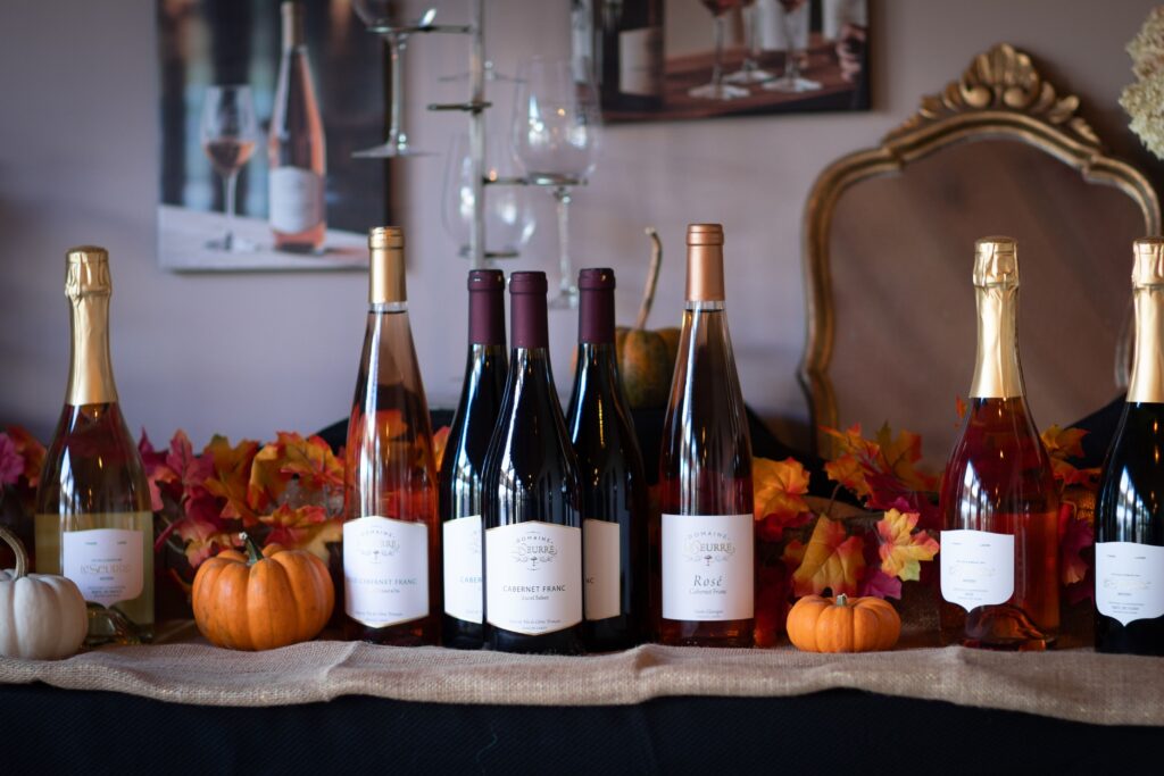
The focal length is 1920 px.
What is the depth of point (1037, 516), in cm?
147.4
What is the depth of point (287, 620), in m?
1.518
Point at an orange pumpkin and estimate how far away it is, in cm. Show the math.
Location: (262, 597)
Edge pixels: (192, 601), (334, 592)
Size in pixels = √((334 - 192)² + (601 - 592)²) = 142 px
True size ≈ 11.3 cm
Distance from the camera = focal length × true size / size in pixels = 1920 × 11.3 / 142 = 152.8 cm
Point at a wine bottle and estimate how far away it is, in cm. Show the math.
Location: (705, 472)
Edge pixels: (705, 224), (708, 645)
Size in pixels = √((708 - 705)² + (645 - 224)²) = 421 px
True size ≈ 33.1 cm
Distance from the camera = focal length × true size / size in pixels = 1920 × 33.1 / 421 = 151.0 cm
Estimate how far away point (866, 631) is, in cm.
147.1
